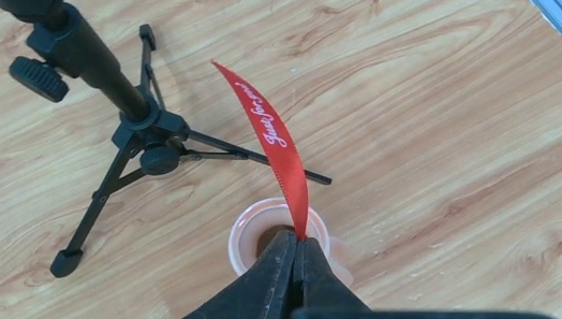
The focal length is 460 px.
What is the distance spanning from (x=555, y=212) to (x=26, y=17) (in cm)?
30.8

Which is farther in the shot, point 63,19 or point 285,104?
point 285,104

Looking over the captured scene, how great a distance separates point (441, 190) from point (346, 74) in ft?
0.36

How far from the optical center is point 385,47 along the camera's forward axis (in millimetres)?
348

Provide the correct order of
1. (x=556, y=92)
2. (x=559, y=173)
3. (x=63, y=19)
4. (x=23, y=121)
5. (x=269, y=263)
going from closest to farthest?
(x=269, y=263)
(x=63, y=19)
(x=559, y=173)
(x=556, y=92)
(x=23, y=121)

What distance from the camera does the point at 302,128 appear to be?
333mm

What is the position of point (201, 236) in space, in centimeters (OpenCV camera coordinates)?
(-5.3, 5.3, 31.4)

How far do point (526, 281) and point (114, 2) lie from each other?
1.231ft

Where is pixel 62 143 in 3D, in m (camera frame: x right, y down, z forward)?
(-0.160, -0.011, 0.353)

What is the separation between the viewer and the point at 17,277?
32.1 cm

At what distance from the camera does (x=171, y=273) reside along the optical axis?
308 millimetres

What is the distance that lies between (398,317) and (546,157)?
320mm

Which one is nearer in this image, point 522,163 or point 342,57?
point 522,163

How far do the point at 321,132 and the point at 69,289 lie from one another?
7.94 inches

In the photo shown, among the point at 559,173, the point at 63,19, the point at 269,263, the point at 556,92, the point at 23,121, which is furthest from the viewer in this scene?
the point at 23,121

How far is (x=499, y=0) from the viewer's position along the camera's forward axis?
1.151 feet

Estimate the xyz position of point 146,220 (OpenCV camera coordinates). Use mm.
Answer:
(-92, 43, 323)

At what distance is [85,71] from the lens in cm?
20.9

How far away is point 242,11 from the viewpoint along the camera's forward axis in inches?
14.80

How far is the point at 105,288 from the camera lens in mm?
310

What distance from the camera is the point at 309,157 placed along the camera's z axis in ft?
1.07

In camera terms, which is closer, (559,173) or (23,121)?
(559,173)

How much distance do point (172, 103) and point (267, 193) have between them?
0.10m
